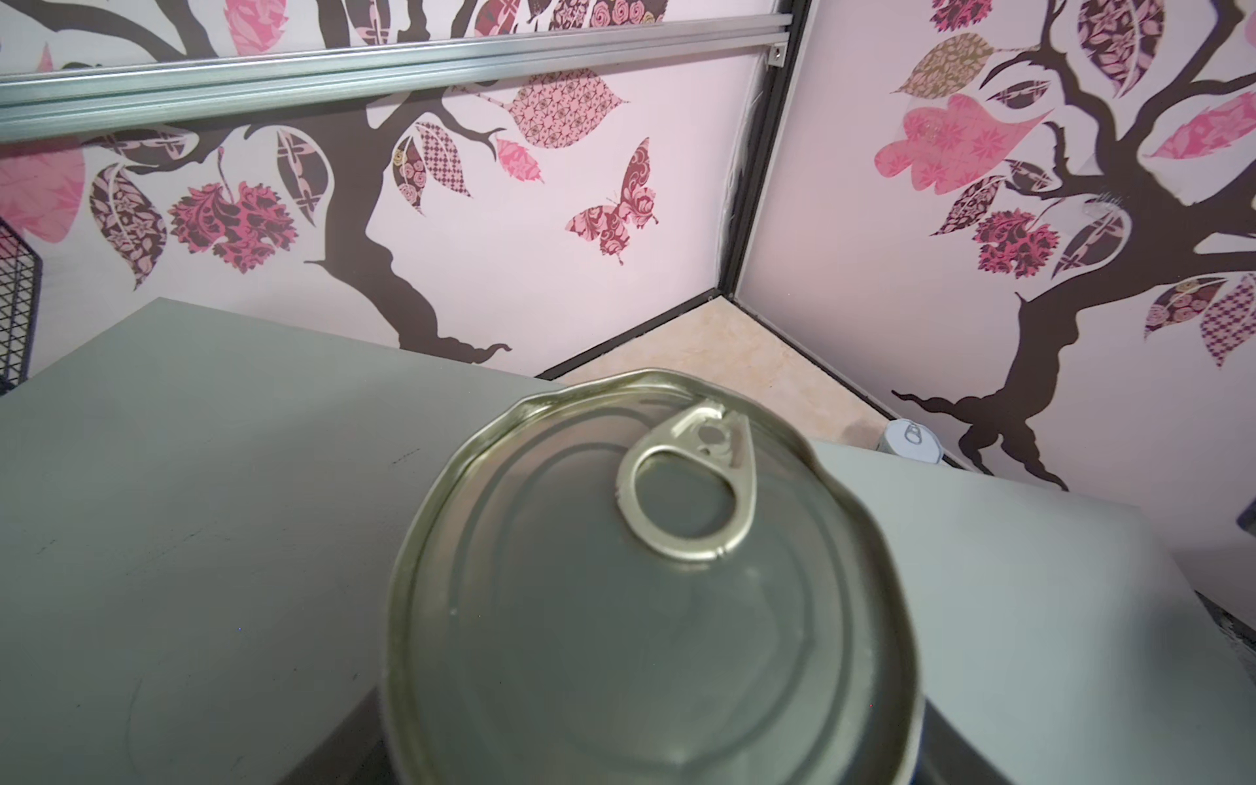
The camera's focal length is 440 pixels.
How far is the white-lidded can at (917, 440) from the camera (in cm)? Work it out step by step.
Real span ~ 7.5 cm
Edge pixels: (884, 433), (941, 446)
Span in the image = sqrt((941 - 884)**2 + (446 - 433)**2) = 58 px
Distance from the camera = focal length * real span / span in the image = 440 * 7.5 / 58 = 56.9 cm
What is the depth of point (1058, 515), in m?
0.201
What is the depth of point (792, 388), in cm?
73.7
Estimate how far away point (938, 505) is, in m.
0.199
